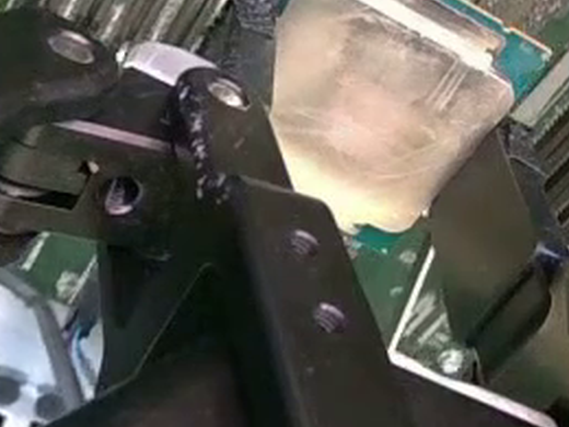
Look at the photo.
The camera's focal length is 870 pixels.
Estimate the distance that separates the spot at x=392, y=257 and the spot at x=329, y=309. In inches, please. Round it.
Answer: 7 inches
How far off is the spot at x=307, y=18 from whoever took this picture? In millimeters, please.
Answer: 136 millimeters
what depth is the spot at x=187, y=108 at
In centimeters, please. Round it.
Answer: 11 centimeters
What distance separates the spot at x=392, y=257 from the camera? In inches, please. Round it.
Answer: 10 inches
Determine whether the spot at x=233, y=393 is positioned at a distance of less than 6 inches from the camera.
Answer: Yes
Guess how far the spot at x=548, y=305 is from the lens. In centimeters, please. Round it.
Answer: 12 centimeters
